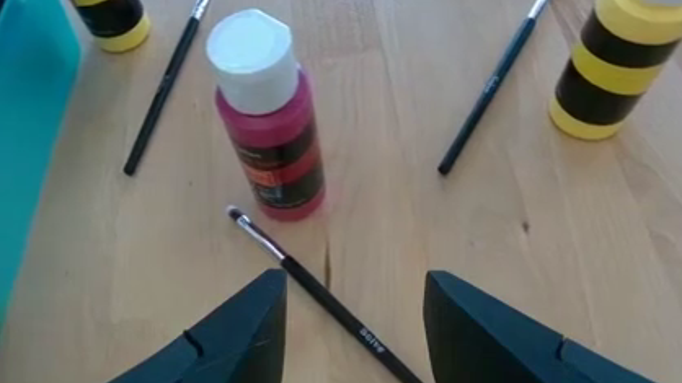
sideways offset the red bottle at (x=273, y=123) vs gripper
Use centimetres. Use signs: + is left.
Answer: 2.1
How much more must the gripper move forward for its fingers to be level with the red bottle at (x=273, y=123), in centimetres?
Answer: 8.0
